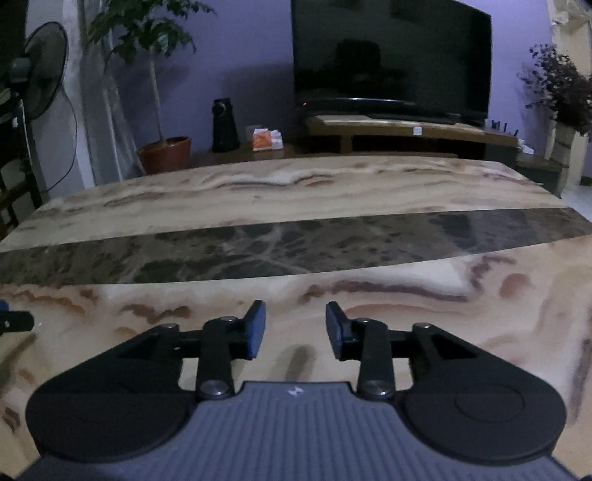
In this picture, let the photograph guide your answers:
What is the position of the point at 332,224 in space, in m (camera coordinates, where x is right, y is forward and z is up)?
(0.043, 0.324, 0.019)

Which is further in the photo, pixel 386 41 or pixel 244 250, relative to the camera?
pixel 386 41

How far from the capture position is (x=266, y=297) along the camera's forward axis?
0.743 ft

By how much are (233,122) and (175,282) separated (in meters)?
1.11

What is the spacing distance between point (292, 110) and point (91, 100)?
1022 mm

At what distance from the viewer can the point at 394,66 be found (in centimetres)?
101.6

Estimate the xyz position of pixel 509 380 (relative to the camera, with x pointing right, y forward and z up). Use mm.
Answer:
(54, 47, -35)

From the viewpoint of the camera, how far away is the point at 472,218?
32.8 cm

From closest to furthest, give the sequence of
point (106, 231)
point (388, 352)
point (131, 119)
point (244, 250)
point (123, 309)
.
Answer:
point (388, 352) → point (123, 309) → point (244, 250) → point (106, 231) → point (131, 119)

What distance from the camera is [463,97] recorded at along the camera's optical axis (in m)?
1.10

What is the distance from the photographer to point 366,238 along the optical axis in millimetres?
297

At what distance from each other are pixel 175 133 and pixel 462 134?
1462mm

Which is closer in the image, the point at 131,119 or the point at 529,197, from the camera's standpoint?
the point at 529,197

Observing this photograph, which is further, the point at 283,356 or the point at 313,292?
the point at 313,292

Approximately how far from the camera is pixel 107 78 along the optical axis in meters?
0.86

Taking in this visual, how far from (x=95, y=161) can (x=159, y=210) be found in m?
1.01

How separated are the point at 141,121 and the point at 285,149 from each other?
2.868ft

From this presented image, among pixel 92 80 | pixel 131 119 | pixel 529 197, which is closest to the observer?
pixel 529 197

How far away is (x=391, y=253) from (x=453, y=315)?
3.82 inches

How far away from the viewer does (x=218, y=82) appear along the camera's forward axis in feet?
4.05

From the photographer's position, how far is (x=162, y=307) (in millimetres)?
217

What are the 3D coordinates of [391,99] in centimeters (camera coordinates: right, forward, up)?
(43.7, 109.8, 64.8)

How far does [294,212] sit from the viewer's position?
358 millimetres
